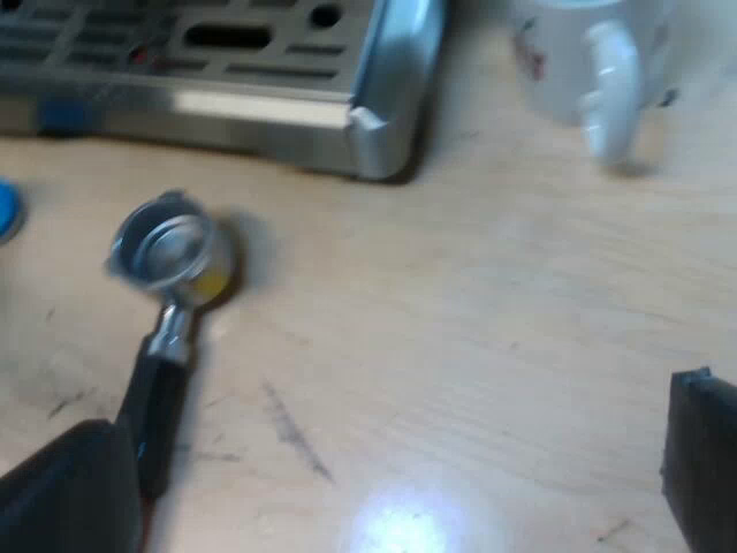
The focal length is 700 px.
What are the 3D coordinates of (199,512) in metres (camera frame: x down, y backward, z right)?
(0.113, -0.359, -0.091)

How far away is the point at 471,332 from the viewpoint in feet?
1.19

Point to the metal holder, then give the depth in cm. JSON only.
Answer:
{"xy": [173, 248], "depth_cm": 40.0}

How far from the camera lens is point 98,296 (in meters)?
0.42

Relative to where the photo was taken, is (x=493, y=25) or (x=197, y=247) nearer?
(x=197, y=247)

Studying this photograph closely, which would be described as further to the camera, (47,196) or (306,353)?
(47,196)

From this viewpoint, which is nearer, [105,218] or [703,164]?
[703,164]

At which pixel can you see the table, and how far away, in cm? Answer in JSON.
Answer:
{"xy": [461, 346], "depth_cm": 36.1}

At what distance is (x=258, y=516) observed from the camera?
351 millimetres

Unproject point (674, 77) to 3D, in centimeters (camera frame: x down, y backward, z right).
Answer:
(-11.8, -39.5, 16.4)

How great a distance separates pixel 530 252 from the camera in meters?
0.37

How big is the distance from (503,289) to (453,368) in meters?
0.05

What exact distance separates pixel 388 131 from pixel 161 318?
6.29 inches

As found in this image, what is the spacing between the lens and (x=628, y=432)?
0.33m

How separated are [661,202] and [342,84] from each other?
6.97 inches

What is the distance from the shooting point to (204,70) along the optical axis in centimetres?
39.7

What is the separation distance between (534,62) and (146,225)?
229 millimetres

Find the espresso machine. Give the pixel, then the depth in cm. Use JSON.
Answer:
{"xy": [230, 81], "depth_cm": 38.9}

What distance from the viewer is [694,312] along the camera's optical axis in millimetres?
342

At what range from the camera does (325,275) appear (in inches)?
15.50
